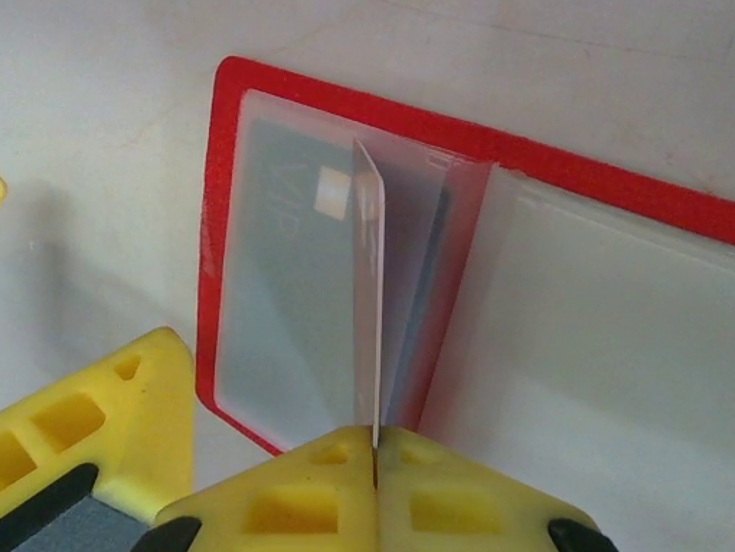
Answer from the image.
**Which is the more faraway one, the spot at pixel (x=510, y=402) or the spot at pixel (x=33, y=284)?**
the spot at pixel (x=33, y=284)

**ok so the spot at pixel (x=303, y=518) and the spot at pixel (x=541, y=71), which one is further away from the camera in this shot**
the spot at pixel (x=541, y=71)

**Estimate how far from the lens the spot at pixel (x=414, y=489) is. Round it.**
7 centimeters

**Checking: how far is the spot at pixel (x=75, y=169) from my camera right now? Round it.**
19 centimeters

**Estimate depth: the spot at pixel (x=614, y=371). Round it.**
11 centimeters

